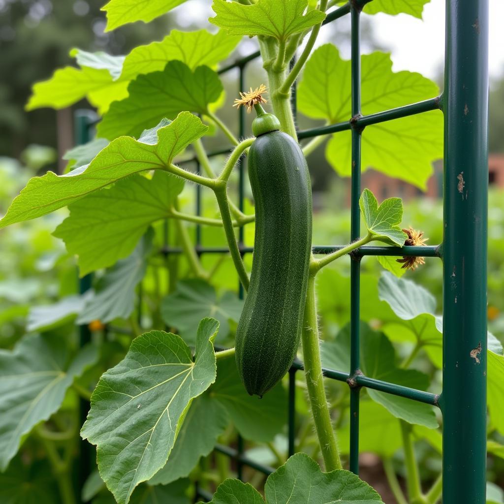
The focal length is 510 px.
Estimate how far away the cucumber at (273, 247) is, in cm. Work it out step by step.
Opposite edges: (283, 132), (263, 395)
True size ~ 26.2 cm
Size in the image = sqrt((283 - 263)**2 + (395 - 132)**2) = 264 px
Depth = focal length * true size / size in the image = 510 * 26.2 / 264 = 50.6 cm
